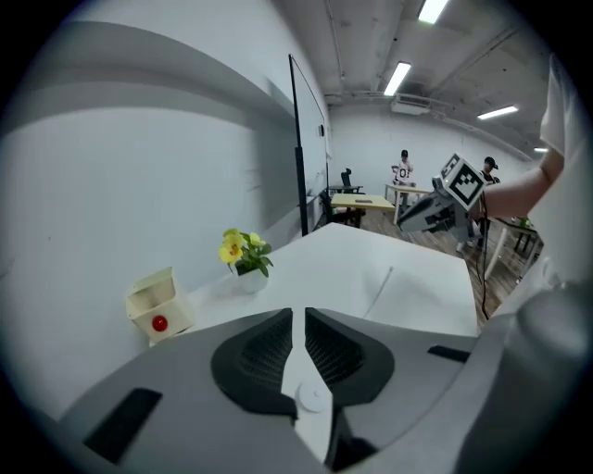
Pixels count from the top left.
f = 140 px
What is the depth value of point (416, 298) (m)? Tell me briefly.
The range from the camera to point (416, 298) is 0.249 m.
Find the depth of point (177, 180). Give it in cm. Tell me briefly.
The distance between the lens and point (177, 180) is 39.3 cm.
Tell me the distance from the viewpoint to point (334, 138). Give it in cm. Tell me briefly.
Point (334, 138) has a depth from the camera of 387.0 cm.
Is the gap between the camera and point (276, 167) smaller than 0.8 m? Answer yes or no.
No
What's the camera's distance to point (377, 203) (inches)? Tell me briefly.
In this image, the depth of point (377, 203) is roughly 51.6 in.
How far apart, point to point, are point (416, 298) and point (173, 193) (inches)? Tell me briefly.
The direct distance between point (416, 298) and point (173, 193) works out to 31.1 in.
